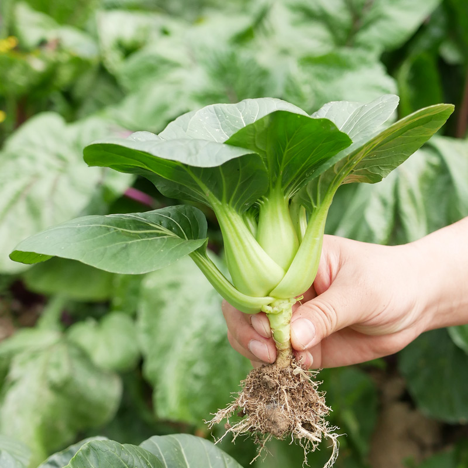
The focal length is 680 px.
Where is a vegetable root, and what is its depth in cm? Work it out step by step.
Pixel: (280, 409)
Opposite edges: (236, 398), (336, 428)
Size in the image = sqrt((336 - 236)^2 + (428 - 398)^2) = 104 px
True size: about 6.4 cm
Depth = focal length * true size / size in the image = 680 * 6.4 / 104 = 41.8 cm
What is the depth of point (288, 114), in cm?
34.4
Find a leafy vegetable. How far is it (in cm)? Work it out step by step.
Pixel: (243, 193)
Opposite edges: (11, 256), (450, 112)
Size in the image = sqrt((450 - 11)^2 + (256 - 112)^2) = 462 px
True size: about 25.7 cm
Depth = focal length * true size / size in the image = 680 * 25.7 / 462 = 37.8 cm
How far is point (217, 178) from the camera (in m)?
0.372
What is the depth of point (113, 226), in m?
0.377
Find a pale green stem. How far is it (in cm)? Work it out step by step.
Pixel: (227, 286)
Opposite edges: (189, 254), (259, 311)
Size in the image = sqrt((259 - 189)^2 + (311 - 254)^2) = 90 px
True size: about 5.2 cm
Depth = focal length * true size / size in the image = 680 * 5.2 / 90 = 39.3 cm
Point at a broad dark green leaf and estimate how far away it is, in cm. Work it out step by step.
Pixel: (121, 240)
Opposite edges: (11, 254), (206, 231)
Size in the image = sqrt((206 - 11)^2 + (254 - 231)^2) = 196 px
True size: about 10.6 cm
Depth = focal length * true size / size in the image = 680 * 10.6 / 196 = 36.8 cm
